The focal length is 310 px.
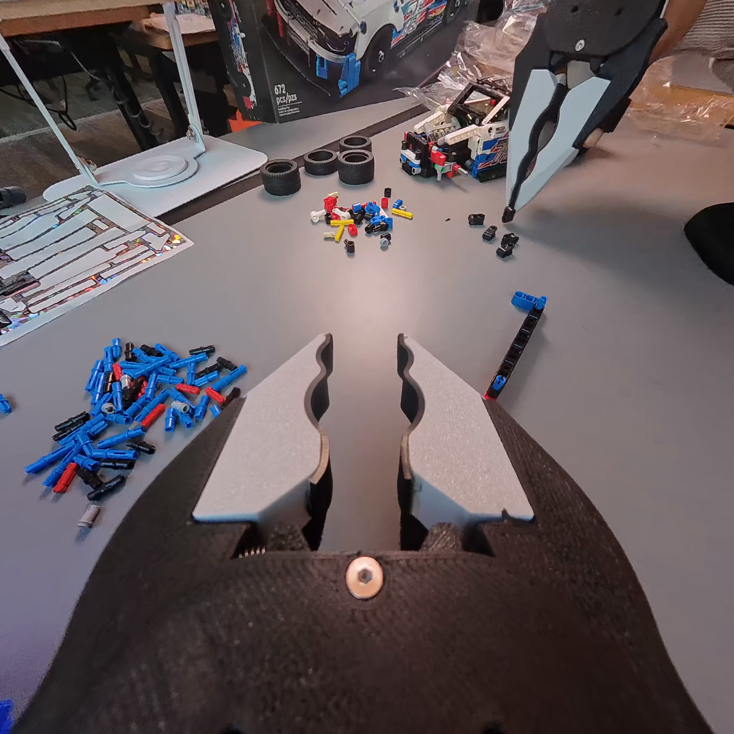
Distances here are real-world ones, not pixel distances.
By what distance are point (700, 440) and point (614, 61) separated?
0.262 meters

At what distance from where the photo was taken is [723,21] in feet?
0.761

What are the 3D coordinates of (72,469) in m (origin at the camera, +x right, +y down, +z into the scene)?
(-0.160, 0.055, 0.167)

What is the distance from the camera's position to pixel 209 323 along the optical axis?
0.236 m

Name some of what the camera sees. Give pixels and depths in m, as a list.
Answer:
- sticker sheet [75,246]: 0.295 m

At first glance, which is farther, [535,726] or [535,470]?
[535,470]

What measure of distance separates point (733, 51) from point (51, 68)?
172.7cm

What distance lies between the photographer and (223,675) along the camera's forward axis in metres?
0.040

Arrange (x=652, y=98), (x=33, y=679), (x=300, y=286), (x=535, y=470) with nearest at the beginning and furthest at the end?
(x=535, y=470), (x=33, y=679), (x=300, y=286), (x=652, y=98)

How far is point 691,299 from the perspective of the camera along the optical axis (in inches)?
9.52

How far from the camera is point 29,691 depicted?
120mm

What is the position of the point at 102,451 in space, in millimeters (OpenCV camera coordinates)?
(-148, 47, 172)

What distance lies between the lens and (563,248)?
0.284 m

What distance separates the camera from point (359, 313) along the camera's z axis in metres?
0.240

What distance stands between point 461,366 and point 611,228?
0.240m

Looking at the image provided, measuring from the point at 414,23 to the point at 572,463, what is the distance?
67.0 centimetres

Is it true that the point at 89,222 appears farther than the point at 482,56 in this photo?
No

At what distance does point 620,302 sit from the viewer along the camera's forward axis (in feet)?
0.791
